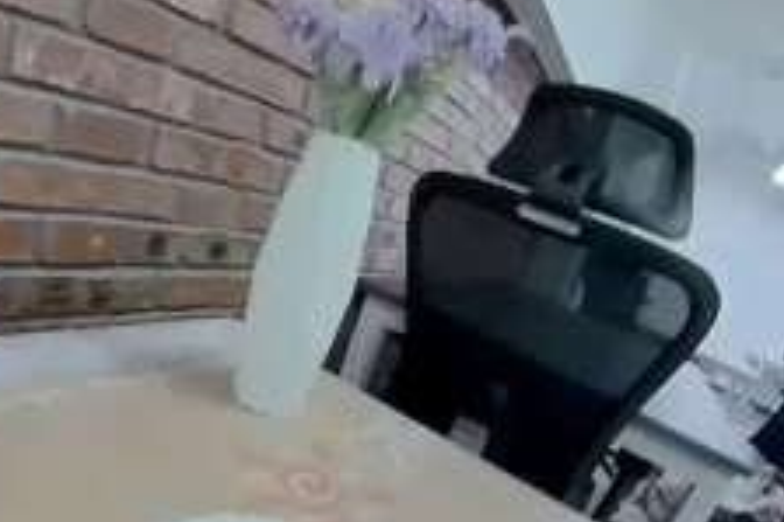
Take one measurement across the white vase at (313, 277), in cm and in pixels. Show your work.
True size ≈ 7.1 cm
Edge pixels: (257, 259), (350, 290)
Size in pixels = √((350 − 257)² + (290 − 259)²) = 98 px
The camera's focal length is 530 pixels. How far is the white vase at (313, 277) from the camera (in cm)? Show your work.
Depth = focal length × true size / size in pixels = 530 × 7.1 / 98 = 38.4 cm
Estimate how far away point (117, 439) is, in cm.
31.2
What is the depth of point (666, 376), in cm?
71.5
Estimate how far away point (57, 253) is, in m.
0.53
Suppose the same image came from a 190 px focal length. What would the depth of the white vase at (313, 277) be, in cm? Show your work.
Depth = focal length × true size / size in pixels = 190 × 7.1 / 98 = 13.8 cm
